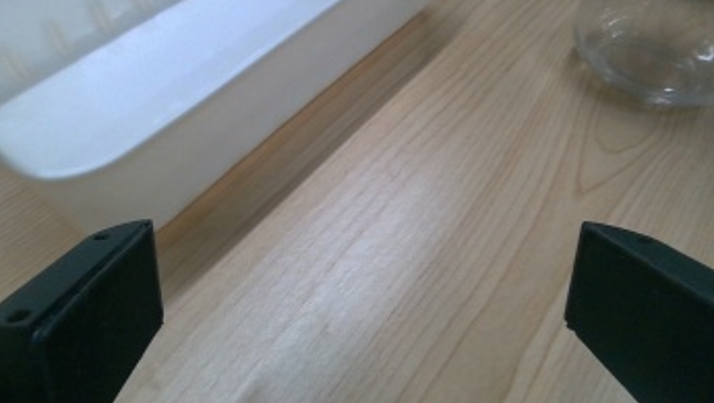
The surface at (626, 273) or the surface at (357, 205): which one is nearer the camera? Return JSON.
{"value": "surface at (626, 273)"}
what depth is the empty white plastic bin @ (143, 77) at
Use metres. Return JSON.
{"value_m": 0.215}
